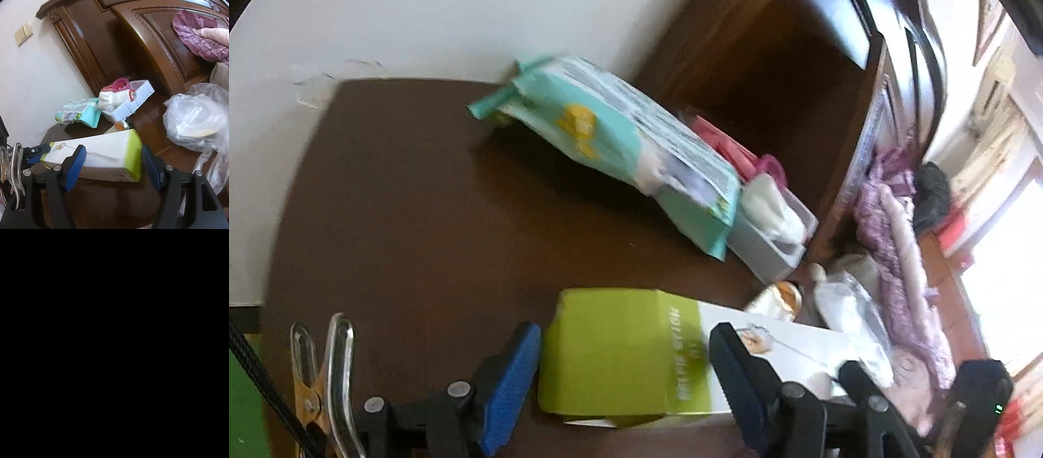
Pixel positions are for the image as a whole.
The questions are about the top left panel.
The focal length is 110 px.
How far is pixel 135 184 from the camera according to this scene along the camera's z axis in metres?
0.107

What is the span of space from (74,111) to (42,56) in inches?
11.21

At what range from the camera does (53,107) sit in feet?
1.330

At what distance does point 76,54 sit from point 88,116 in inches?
8.75

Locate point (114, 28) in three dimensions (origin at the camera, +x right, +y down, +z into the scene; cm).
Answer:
(0.2, -29.5, 28.7)

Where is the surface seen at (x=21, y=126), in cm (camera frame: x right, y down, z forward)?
(-48.5, 5.5, 40.7)

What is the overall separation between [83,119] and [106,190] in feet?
0.521

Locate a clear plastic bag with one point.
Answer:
(205, 123)

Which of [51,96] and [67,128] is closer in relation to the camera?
[67,128]

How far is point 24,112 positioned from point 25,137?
16.1cm

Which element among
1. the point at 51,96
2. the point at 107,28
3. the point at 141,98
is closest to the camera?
the point at 141,98

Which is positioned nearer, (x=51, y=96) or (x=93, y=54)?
(x=93, y=54)

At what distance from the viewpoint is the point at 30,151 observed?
0.140 m

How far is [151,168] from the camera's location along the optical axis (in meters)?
0.078

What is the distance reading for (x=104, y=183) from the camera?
0.124m

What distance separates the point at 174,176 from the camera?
61mm

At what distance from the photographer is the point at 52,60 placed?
32.4cm

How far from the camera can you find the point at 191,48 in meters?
0.191
